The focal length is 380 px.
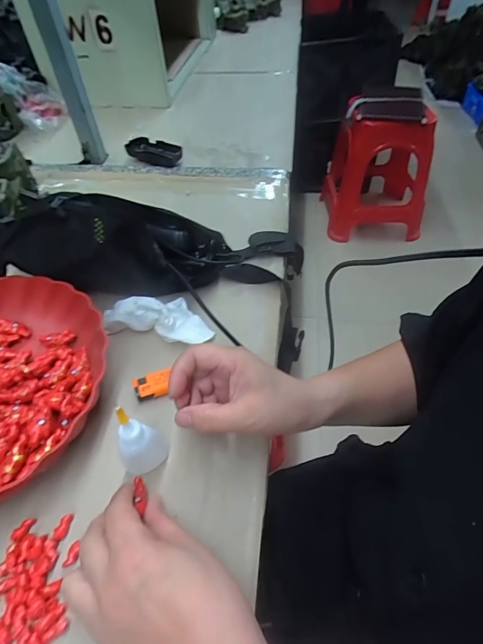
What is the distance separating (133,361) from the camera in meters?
0.410

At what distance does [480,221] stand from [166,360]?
6.397 ft

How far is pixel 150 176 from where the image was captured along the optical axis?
0.669m

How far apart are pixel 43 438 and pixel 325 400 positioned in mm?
225

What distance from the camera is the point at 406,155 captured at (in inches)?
72.07

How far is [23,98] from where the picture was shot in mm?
879

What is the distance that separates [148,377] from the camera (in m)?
0.357

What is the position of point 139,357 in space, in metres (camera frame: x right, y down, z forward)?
(-0.110, 0.038, 0.411)

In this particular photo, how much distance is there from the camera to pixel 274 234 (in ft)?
1.682

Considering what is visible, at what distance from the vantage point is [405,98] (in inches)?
59.88

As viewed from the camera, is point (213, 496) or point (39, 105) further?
point (39, 105)

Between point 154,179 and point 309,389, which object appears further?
point 154,179

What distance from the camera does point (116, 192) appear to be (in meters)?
0.645

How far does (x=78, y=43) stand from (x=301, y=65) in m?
0.697

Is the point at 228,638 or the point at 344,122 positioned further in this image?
the point at 344,122

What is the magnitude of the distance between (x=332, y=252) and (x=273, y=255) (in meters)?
1.213

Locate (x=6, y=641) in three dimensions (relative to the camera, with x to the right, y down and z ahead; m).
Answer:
(-0.151, 0.205, 0.244)

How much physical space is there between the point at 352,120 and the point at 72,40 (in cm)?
101.4

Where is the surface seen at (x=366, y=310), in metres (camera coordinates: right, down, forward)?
(0.447, -0.041, 1.363)

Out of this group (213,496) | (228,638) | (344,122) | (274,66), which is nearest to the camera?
(228,638)

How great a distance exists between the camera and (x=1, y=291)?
1.374 ft

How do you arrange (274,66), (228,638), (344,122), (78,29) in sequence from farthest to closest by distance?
(344,122), (274,66), (78,29), (228,638)
